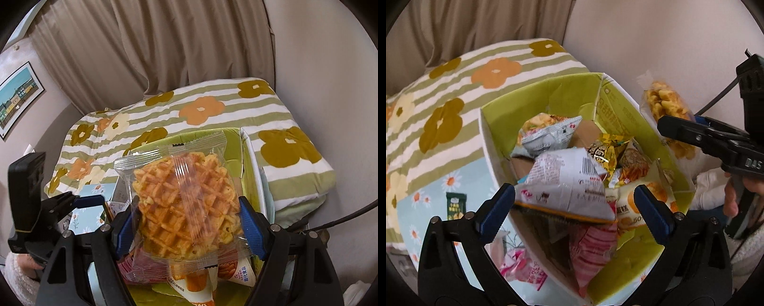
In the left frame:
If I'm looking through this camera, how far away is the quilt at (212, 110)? Close to 818mm.
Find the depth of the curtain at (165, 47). The depth is 890mm.
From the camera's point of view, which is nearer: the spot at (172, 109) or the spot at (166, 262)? The spot at (166, 262) is closer to the camera.
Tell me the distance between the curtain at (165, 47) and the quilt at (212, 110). 706mm or so.
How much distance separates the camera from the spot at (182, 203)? 87mm from the camera.
